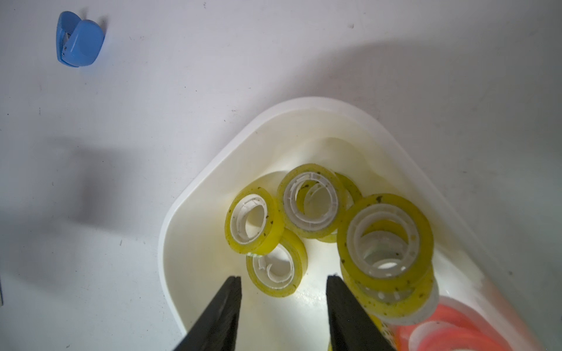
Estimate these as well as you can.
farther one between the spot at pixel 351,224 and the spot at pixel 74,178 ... spot at pixel 74,178
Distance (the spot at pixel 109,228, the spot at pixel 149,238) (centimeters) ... 7.3
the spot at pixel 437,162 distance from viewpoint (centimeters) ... 13.5
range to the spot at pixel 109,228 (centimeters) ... 25.7
